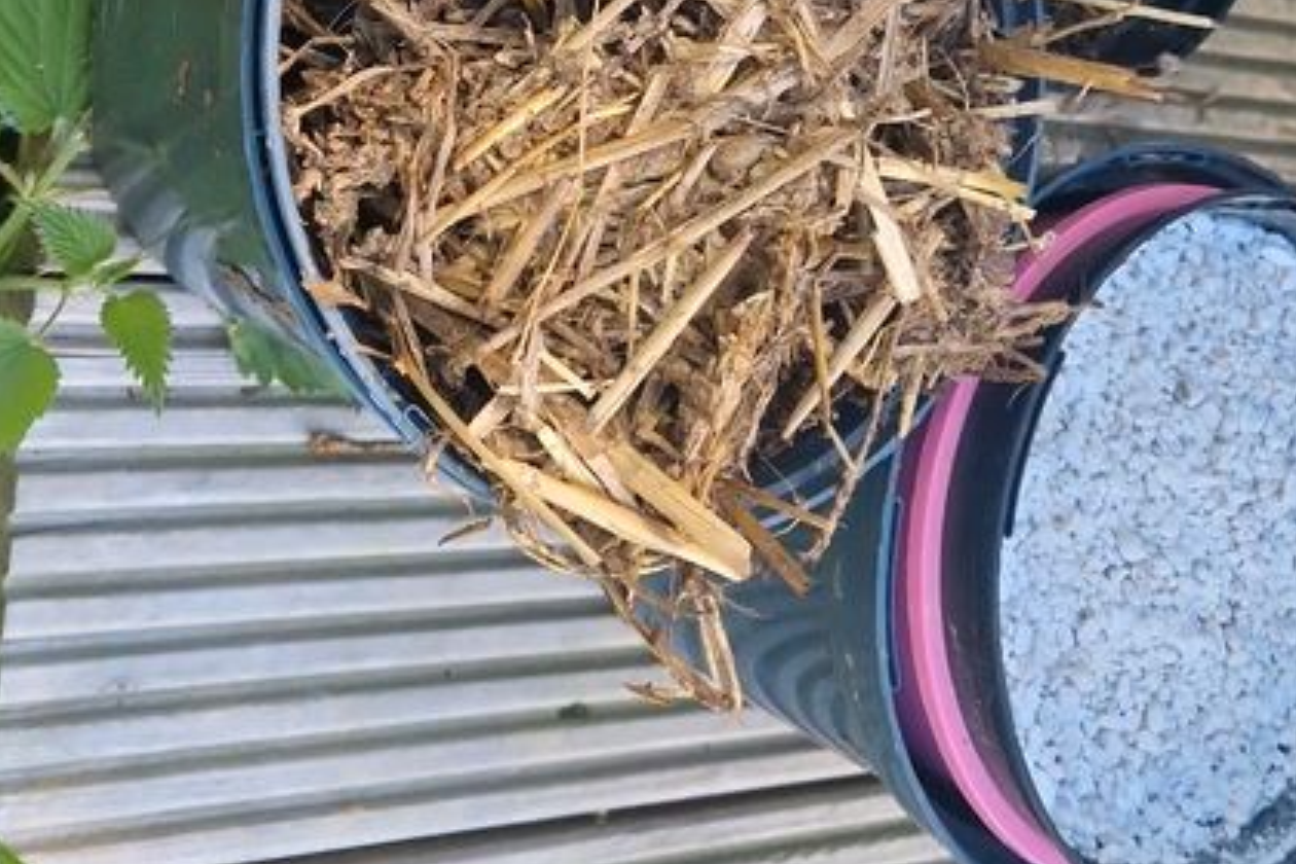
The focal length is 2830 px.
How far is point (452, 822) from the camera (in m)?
0.969
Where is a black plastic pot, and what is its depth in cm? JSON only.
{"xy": [232, 10], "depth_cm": 74.3}
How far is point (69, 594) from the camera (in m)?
0.915
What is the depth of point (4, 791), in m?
0.902
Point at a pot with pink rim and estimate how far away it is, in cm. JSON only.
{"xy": [948, 572], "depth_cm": 84.7}
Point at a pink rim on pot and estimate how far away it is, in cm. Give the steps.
Location: (927, 541)
Opposite edges: (939, 769), (1093, 202)
Size in pixels = √((1093 - 939)² + (769 - 202)²) = 588 px
Physical size ≈ 17.7 cm
Distance = focal length · physical size / size in pixels = 2830 · 17.7 / 588 = 85.2 cm
